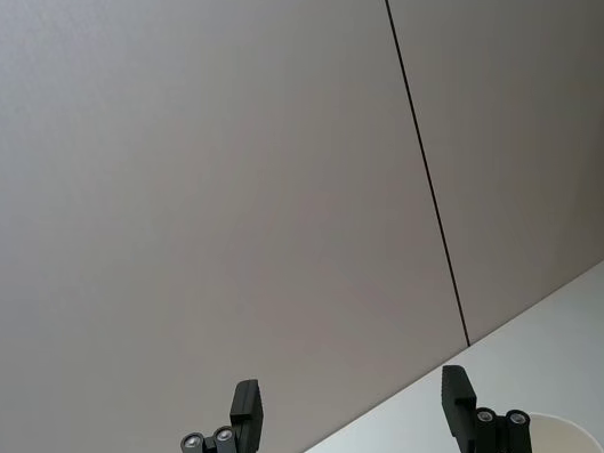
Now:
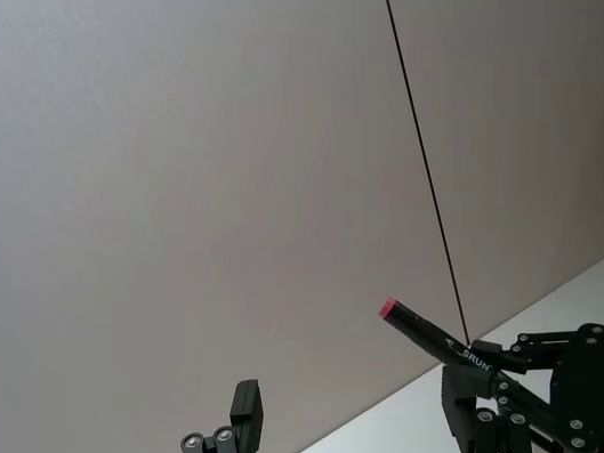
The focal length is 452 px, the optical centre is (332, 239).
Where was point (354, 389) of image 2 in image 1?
[355, 390]
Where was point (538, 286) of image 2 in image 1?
[538, 287]
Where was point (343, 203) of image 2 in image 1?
[343, 204]
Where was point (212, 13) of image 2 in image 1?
[213, 15]
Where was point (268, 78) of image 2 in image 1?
[268, 80]
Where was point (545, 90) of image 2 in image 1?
[544, 92]
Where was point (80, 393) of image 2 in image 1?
[81, 394]
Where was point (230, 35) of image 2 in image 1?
[230, 38]
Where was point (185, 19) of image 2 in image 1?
[185, 22]
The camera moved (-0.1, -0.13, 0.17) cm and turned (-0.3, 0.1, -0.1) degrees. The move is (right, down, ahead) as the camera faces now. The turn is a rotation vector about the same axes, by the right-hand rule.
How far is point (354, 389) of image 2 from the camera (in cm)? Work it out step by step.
Same point in image 1: (355, 390)
Lens distortion: small
Without the rotation = (355, 390) rotated by (0.3, -0.1, 0.1) degrees = (354, 387)
Shift in y = 387 - 389 = -2 px, too small to triangulate
Estimated depth: about 54.4 cm
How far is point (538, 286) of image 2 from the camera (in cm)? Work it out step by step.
Same point in image 1: (538, 287)
Lens distortion: small
Without the rotation = (538, 287) rotated by (0.3, -0.1, 0.1) degrees = (537, 285)
Shift in x = 537 - 538 = -1 px, too small to triangulate
Estimated depth: about 66.2 cm
